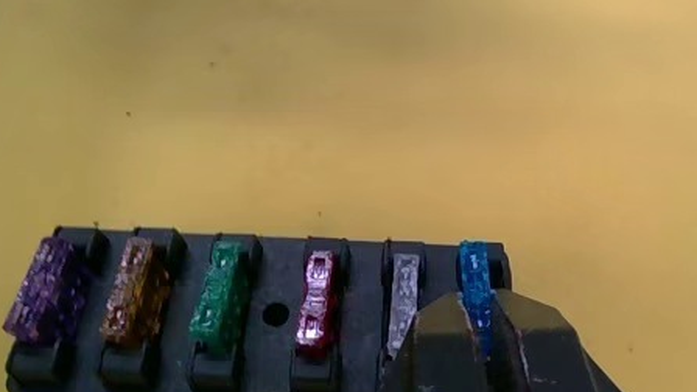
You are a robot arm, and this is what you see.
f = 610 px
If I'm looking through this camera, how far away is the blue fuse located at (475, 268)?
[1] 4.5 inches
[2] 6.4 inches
[1]

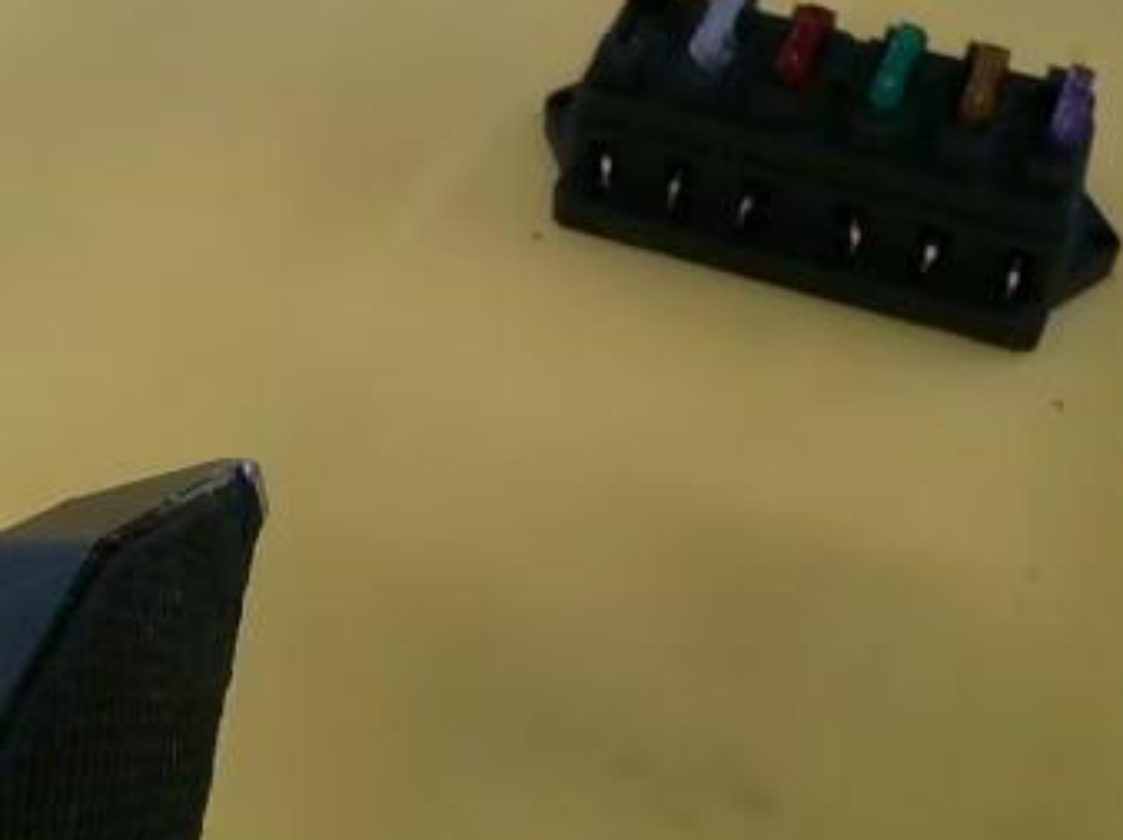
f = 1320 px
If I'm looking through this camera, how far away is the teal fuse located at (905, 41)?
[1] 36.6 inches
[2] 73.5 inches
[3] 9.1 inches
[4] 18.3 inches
[3]

